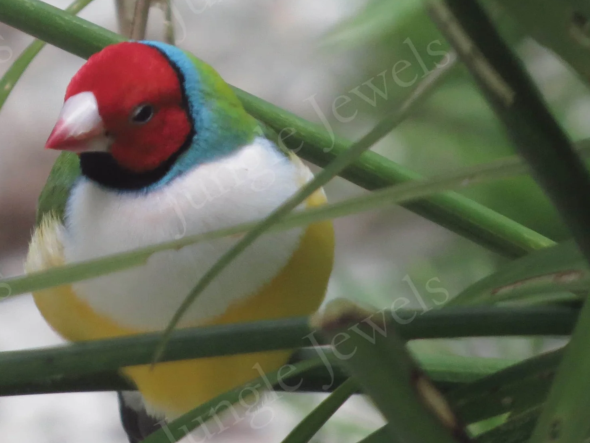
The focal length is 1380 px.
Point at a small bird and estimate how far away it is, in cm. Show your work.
Pixel: (164, 192)
Edge pixels: (130, 44), (208, 399)
Size in pixels = √((208 − 130)² + (399 − 44)²) = 363 px
Real size ≈ 6.3 cm
Distance from the camera = focal length × real size / size in pixels = 1380 × 6.3 / 363 = 24.0 cm
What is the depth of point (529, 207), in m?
0.32
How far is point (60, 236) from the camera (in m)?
0.24
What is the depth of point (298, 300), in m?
0.24
